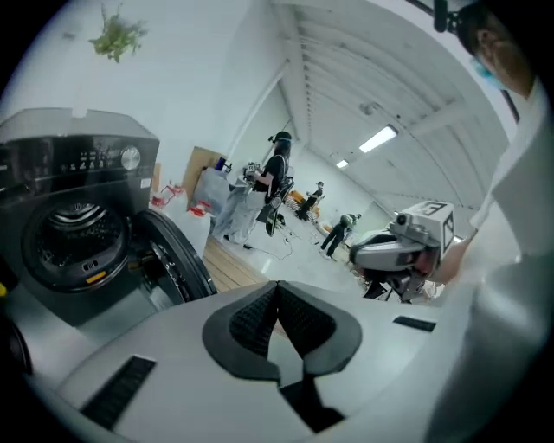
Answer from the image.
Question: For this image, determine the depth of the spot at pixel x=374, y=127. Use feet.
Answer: roughly 5.9 ft

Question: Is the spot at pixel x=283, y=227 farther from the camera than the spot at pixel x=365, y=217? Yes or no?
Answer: no

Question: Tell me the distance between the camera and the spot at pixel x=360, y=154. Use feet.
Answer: roughly 10.2 ft

